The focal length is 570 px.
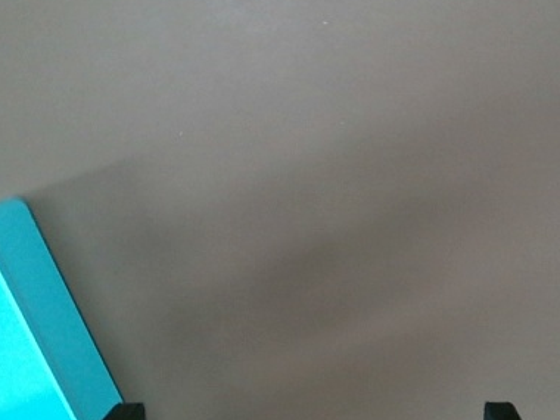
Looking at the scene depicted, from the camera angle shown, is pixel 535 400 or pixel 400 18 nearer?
pixel 400 18

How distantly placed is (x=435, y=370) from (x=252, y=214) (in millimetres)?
258

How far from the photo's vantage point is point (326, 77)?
0.53 m

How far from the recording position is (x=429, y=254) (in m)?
0.57

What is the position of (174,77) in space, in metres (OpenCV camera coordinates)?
(-0.094, -0.121, 0.531)

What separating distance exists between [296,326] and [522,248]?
0.24 metres

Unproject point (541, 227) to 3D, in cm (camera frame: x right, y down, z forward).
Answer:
(26.8, 1.8, 55.7)

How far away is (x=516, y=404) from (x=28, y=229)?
52.9 cm

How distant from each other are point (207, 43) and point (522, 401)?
0.50 metres

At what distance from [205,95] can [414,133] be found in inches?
7.85

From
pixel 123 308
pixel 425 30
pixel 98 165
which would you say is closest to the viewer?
pixel 425 30

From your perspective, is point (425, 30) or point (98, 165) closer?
point (425, 30)

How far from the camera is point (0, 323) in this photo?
0.60 meters

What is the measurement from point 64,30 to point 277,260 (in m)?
0.28

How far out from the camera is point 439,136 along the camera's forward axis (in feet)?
1.76

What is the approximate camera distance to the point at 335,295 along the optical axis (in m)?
0.58

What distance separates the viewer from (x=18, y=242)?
20.51 inches

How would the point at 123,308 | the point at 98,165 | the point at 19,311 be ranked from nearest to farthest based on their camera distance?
the point at 19,311
the point at 98,165
the point at 123,308

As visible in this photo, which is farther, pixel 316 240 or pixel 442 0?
pixel 316 240

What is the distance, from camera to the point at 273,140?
0.54 meters

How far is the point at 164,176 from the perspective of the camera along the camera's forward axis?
555 millimetres

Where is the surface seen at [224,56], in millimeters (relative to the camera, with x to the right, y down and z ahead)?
(-49, -139, 525)

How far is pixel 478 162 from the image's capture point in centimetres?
54.3
